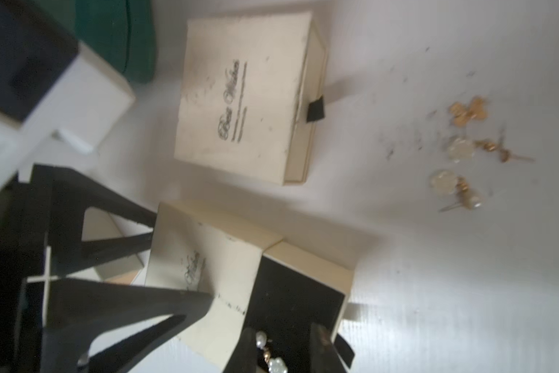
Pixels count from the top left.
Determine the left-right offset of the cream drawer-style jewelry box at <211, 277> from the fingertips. left 3.9cm
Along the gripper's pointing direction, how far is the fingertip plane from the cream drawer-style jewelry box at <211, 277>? about 4.9cm
